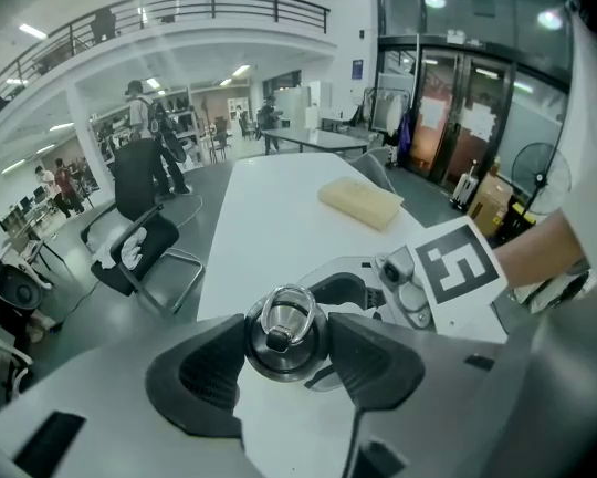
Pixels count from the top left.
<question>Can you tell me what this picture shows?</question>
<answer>A wide-angle view from a gripper shows its dark jaws around a metal object with a ring on top, over a white table in a large, busy workspace with people, chairs and a balcony.</answer>
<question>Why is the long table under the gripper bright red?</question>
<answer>The table isn't red; its top is white.</answer>
<question>what's the real distance the surface at x=341, y=184 to the block at pixel x=363, y=201
Give it in m.</question>
<answer>0.131</answer>
<question>How far away from the viewer does the surface at x=289, y=265 sit, in m?</question>
<answer>0.392</answer>
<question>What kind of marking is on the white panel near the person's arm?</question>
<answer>It has a black-and-white square marker pattern, like a fiducial tag.</answer>
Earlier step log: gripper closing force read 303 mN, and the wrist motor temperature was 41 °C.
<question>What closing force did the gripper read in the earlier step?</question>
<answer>The gripper's closing force read 303 mN.</answer>
